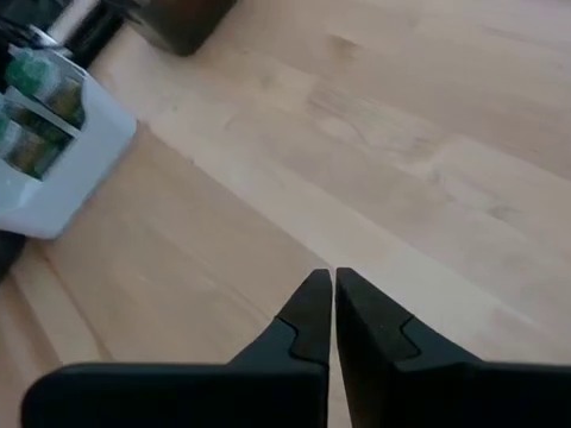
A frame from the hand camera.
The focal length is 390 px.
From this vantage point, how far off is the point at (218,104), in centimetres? Estimated at 42.5 cm.
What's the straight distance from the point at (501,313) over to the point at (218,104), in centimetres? It's about 33.5 cm.
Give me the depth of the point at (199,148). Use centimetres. About 41.2 cm from the camera.
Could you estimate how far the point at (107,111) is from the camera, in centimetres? About 42.2 cm.
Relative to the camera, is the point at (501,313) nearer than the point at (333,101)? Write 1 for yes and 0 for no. 1
